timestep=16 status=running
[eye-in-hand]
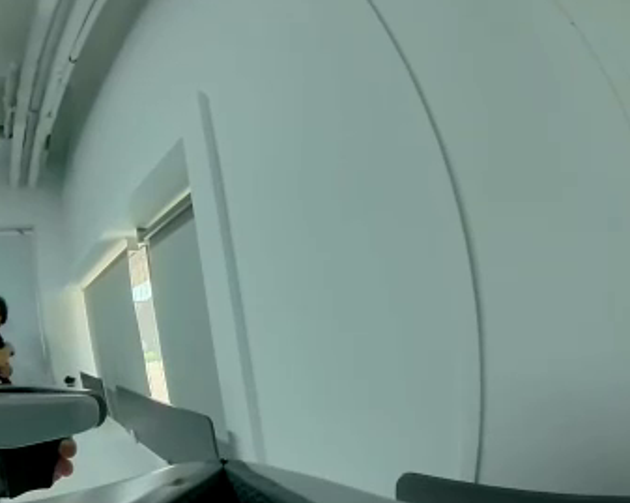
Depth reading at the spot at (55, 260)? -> ~1.8m.
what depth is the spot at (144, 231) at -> ~1.2m.
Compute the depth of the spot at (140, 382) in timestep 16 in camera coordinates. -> ~1.2m.
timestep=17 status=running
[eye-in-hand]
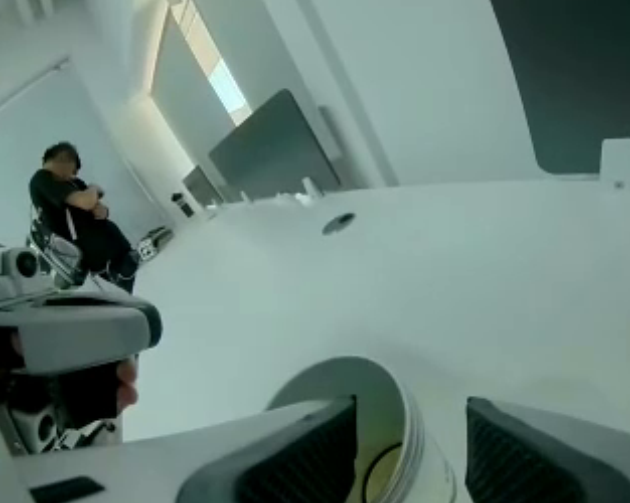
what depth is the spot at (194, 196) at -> ~2.2m.
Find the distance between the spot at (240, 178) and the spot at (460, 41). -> ~0.9m.
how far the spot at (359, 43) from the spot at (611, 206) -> ~0.5m.
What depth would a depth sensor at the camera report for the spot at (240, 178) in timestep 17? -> ~1.2m.
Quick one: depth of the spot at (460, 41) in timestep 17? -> ~0.4m.
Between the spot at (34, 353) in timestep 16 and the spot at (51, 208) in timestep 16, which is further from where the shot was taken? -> The spot at (51, 208) in timestep 16.
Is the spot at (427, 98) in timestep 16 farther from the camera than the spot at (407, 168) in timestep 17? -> No.
